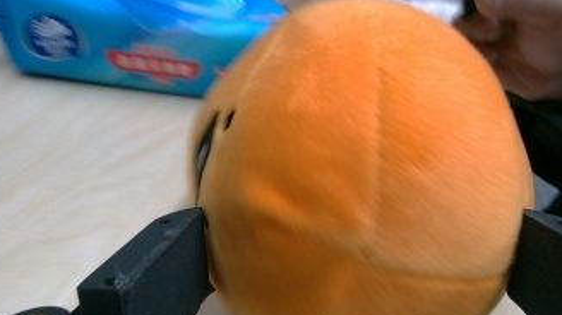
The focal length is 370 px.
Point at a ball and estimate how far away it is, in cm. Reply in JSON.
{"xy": [364, 194], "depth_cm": 8.6}
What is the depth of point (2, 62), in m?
0.27
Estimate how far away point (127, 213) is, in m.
0.18
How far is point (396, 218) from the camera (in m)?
0.09
